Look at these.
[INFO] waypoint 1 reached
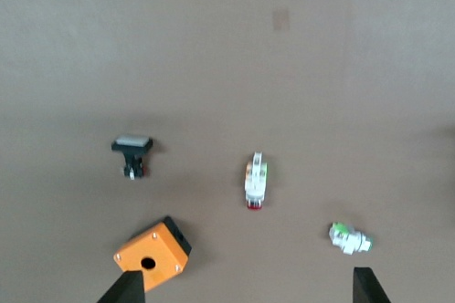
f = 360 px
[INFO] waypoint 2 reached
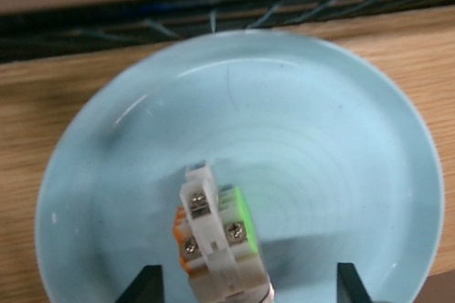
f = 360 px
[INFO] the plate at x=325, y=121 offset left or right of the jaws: right by 4 centimeters
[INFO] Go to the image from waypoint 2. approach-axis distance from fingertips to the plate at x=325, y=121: 2 centimeters
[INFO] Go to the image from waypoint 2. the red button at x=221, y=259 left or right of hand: left
